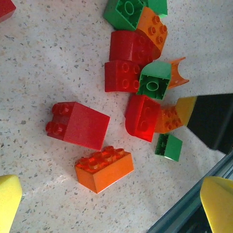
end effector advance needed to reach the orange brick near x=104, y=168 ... 6 cm
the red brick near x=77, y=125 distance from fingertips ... 7 cm
